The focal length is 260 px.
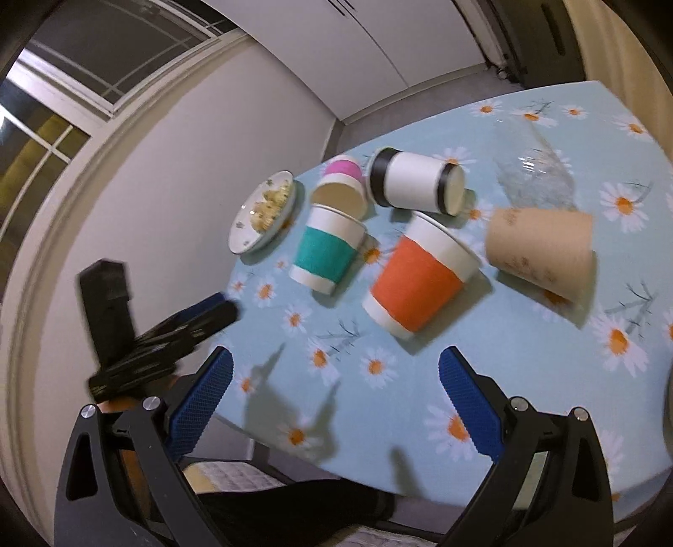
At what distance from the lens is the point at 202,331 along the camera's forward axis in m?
0.168

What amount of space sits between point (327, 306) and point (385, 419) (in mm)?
156

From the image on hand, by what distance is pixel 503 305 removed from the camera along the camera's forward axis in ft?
0.609

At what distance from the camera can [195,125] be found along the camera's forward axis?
2.425ft

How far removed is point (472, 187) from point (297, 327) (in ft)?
0.920

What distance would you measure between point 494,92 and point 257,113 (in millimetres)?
1126

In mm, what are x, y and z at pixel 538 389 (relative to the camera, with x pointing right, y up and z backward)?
(157, -83, -137)

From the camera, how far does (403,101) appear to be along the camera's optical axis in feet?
3.952

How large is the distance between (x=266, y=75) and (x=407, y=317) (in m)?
1.461

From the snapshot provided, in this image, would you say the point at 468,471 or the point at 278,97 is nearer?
the point at 468,471

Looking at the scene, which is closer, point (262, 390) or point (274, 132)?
point (262, 390)

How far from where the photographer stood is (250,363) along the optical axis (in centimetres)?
37.2

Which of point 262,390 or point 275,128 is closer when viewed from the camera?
point 262,390

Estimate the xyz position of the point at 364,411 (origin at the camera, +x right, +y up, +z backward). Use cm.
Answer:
(3.0, -12.7, -22.7)

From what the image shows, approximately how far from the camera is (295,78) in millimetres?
1209

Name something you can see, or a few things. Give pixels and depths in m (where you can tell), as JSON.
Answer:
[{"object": "pink-banded cup", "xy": [343, 185], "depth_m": 0.303}, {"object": "white plate", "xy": [244, 240]}, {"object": "clear glass", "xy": [534, 177]}, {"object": "teal-banded cup", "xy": [326, 255], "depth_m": 0.286}, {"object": "orange-banded cup", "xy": [417, 280], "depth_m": 0.188}, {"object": "brown cup", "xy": [543, 253], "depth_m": 0.131}]

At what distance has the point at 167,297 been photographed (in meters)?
0.644

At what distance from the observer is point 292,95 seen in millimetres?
1173
